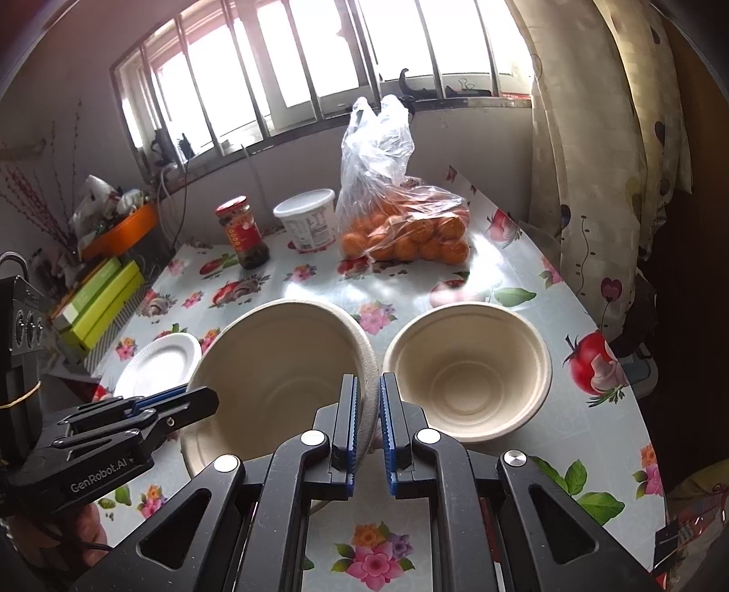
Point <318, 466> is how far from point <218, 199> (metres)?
roughly 0.774 meters
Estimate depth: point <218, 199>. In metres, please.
roughly 0.648 meters
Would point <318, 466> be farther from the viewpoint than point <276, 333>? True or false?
false
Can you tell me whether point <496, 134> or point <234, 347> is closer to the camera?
point <234, 347>
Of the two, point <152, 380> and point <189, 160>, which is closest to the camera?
point <152, 380>
